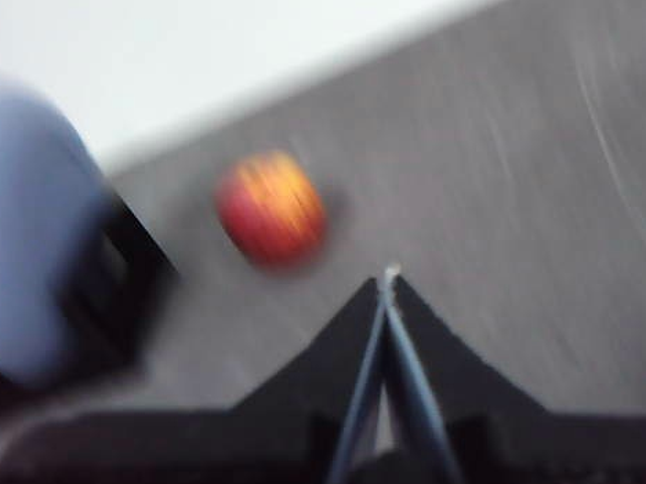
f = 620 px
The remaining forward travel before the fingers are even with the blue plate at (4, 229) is 22.1 cm.
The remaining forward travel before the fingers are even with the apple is 28.3 cm.
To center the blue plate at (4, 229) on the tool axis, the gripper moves 22.8 cm to the left and 9.5 cm down.
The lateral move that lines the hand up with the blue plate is 22.8 cm to the left.
